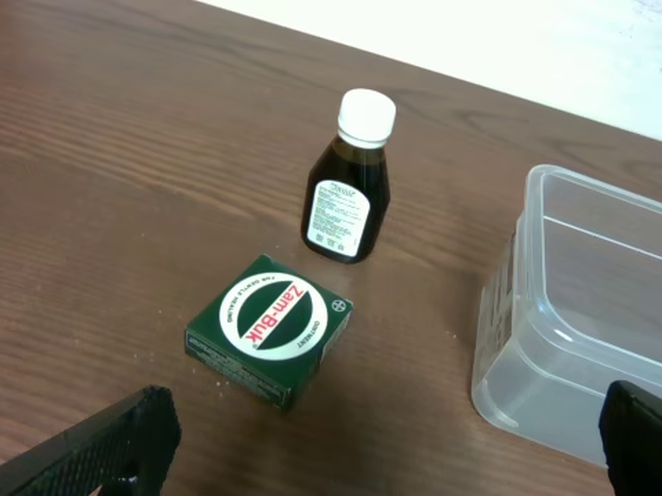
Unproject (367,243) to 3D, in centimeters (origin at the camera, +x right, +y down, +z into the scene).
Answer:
(2.5, -0.3, 29.7)

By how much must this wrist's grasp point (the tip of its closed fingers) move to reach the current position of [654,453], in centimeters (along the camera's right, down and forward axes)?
(3.8, -0.3, -3.4)

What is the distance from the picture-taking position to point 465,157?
17.05 inches

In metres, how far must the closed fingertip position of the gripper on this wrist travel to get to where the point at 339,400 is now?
0.15

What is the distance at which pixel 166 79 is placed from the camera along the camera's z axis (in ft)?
1.43

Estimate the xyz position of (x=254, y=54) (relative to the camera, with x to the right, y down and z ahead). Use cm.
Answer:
(-8.3, -21.3, 50.4)

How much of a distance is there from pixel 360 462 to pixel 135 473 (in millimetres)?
157

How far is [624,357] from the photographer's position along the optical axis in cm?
16.8

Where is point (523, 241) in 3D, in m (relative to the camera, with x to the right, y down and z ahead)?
(0.094, -0.003, 0.210)

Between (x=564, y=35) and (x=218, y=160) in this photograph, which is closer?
(x=218, y=160)

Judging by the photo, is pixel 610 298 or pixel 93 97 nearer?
pixel 610 298

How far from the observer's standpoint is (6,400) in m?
0.22

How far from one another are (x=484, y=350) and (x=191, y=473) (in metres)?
0.16

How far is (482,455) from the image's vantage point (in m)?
0.23

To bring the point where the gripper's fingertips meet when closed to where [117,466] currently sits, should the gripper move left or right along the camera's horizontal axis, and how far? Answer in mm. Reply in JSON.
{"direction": "left", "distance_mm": 46}

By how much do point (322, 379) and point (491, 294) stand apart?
11.5 cm

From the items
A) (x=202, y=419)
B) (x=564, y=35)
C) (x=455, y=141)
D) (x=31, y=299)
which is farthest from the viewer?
(x=564, y=35)

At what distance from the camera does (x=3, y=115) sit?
1.184 ft

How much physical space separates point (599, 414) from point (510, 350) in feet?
0.41

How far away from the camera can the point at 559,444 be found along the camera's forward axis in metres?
0.23

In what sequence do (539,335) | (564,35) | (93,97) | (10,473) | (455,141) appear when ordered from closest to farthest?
(10,473) < (539,335) < (93,97) < (455,141) < (564,35)

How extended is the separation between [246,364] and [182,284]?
79 millimetres

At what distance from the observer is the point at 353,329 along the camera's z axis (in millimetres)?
274

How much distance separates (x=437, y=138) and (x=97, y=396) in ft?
1.19

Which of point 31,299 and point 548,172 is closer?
point 548,172

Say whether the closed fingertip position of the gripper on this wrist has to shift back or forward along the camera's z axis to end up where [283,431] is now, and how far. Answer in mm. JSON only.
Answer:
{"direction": "forward", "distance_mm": 132}

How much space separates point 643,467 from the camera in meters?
0.06
